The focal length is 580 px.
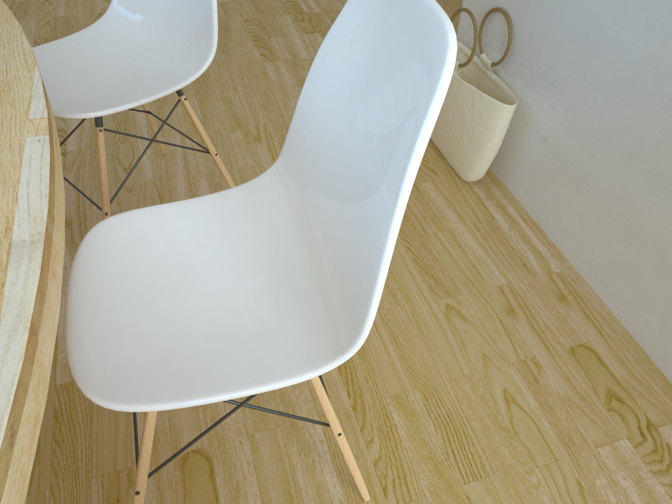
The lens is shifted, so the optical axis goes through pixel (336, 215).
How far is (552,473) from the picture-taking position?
3.81 ft

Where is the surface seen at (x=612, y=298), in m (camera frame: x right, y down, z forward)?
(0.70, 0.21, 1.46)

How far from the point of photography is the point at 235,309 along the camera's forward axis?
0.88 metres

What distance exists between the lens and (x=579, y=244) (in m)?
1.55

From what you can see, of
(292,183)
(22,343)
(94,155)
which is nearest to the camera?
(22,343)

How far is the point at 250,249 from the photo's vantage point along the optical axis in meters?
0.97

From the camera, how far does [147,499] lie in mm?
1100

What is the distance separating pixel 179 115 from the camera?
2.10 m

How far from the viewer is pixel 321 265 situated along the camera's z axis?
2.96 ft

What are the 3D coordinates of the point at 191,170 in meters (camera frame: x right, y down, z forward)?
(-0.46, -0.14, 1.86)

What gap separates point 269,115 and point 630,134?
4.03 ft

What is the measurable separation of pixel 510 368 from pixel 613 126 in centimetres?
61

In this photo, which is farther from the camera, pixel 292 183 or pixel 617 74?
pixel 617 74

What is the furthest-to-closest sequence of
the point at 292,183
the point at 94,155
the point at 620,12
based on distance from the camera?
1. the point at 94,155
2. the point at 620,12
3. the point at 292,183

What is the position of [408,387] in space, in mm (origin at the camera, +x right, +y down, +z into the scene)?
(162, 384, 1297)

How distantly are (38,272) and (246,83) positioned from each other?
71.9 inches

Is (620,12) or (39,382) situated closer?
(39,382)

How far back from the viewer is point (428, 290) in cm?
151

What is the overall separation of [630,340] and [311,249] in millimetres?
929

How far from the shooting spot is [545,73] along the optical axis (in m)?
1.56

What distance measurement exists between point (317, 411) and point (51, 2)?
253cm

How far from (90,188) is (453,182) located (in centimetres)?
113

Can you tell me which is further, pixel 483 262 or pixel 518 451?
pixel 483 262
